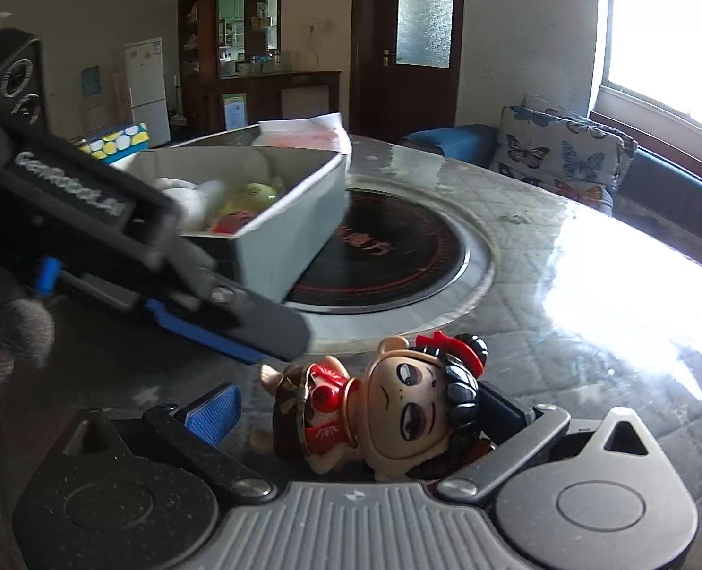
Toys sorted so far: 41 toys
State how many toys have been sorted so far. 41 toys
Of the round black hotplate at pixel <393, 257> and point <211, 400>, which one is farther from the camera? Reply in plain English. the round black hotplate at pixel <393, 257>
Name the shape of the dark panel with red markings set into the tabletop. Round
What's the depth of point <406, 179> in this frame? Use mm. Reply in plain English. Depth: 459 mm.
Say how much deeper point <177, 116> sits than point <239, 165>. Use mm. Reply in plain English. Approximately 3254 mm.
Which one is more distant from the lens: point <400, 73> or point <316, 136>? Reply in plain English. Probably point <400, 73>.
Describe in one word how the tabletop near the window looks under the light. Glaring
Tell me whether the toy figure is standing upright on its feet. No, the toy figure is lying on its side.
